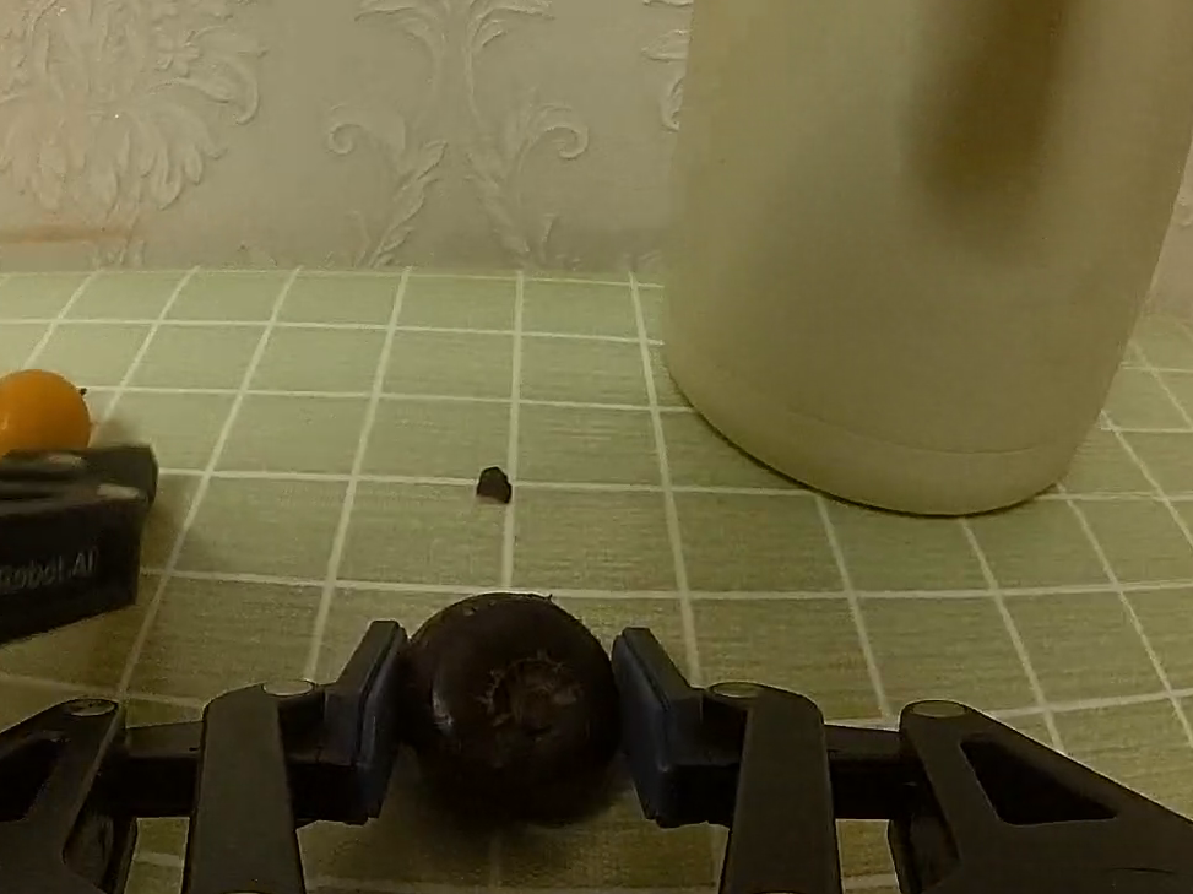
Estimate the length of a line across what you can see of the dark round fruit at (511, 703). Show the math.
True span ≈ 3.2 cm
Edge pixels: (511, 594), (511, 816)
Span in pixels = 816 - 594 = 222 px
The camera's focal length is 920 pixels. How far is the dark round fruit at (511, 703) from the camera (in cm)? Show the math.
Distance from the camera = focal length · true span / span in pixels = 920 · 3.2 / 222 = 13.3 cm
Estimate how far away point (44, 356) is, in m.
0.265
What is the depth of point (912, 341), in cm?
18.5
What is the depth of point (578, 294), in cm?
30.0
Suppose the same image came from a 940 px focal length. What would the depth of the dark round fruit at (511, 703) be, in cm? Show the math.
Distance from the camera = focal length · true span / span in pixels = 940 · 3.2 / 222 = 13.5 cm
